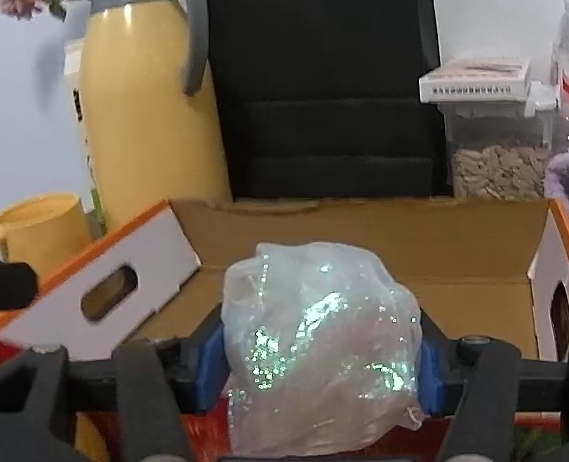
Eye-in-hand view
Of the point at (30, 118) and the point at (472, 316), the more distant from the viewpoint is the point at (30, 118).
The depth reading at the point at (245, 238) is 44.7 cm.
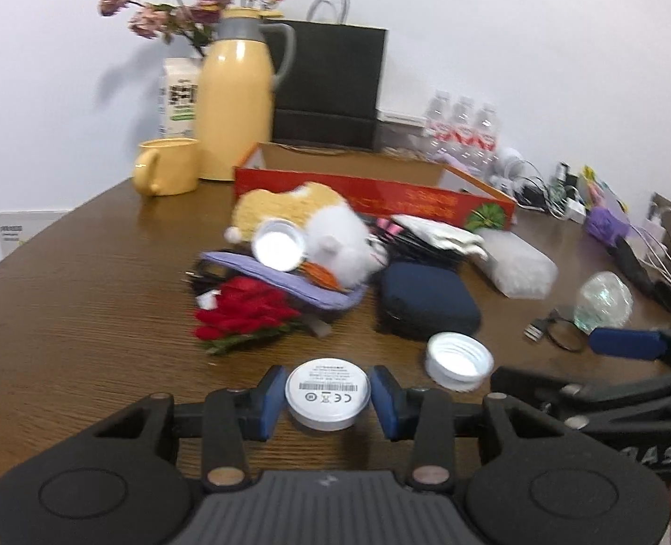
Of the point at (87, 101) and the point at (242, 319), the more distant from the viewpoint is the point at (87, 101).
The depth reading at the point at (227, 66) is 47.9 cm.
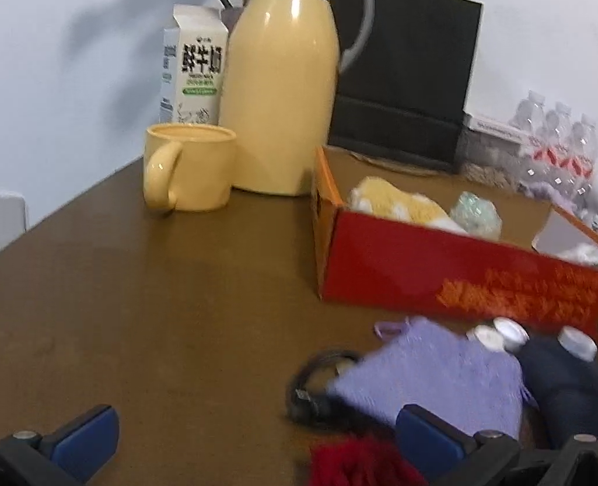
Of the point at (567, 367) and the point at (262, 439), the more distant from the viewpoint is the point at (567, 367).
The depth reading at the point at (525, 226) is 52.5 cm.
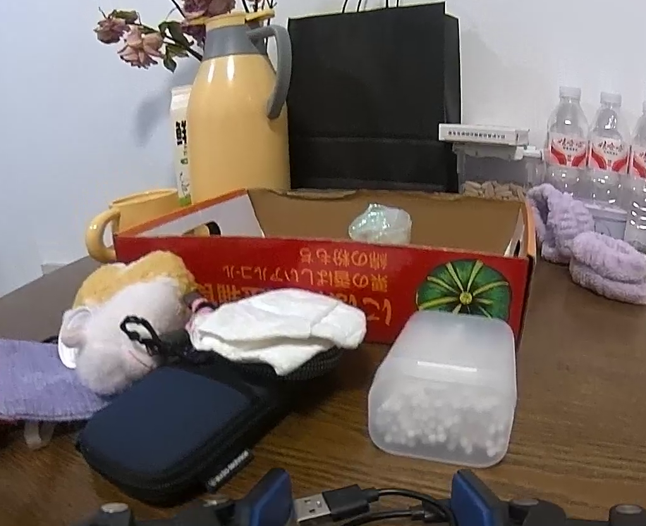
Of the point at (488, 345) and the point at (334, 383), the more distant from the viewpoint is the point at (334, 383).
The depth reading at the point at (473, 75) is 67.1 cm.
